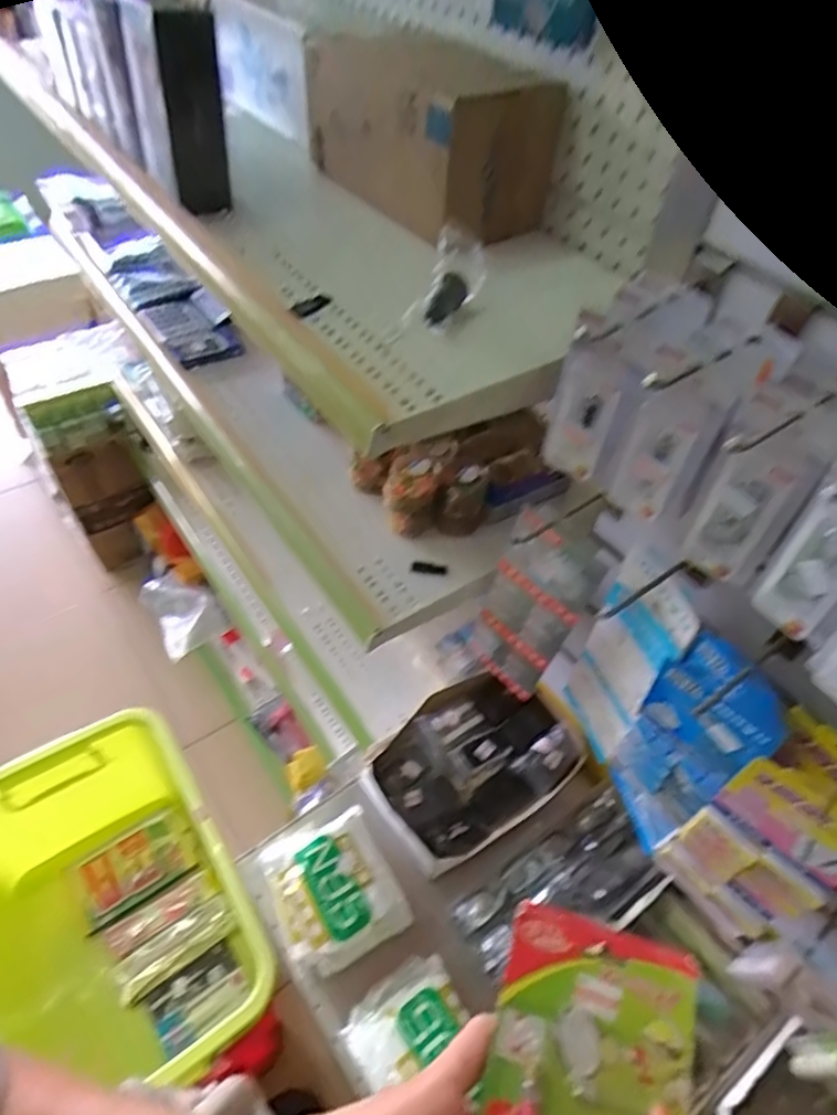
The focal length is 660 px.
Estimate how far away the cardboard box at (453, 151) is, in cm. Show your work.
Endpoints: (309, 138), (560, 138)
Actual span: about 28.2 cm
Span in pixels = 560 - 309 = 251 px
Distance = focal length * actual span / span in pixels = 660 * 28.2 / 251 = 74.2 cm
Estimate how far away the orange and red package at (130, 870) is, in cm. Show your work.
Endpoints: (82, 903), (191, 833)
Actual span: about 23.3 cm
Span in pixels = sqrt((191 - 82)^2 + (903 - 833)^2) = 130 px
Distance = focal length * actual span / span in pixels = 660 * 23.3 / 130 = 118.3 cm
